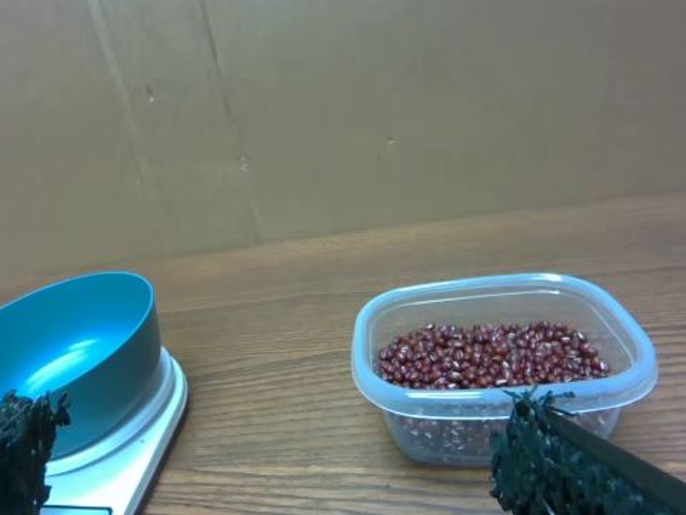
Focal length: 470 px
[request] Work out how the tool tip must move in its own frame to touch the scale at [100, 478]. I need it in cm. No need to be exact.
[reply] 12 centimeters left, 19 centimeters down, 14 centimeters forward
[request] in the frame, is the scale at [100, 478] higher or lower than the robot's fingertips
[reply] lower
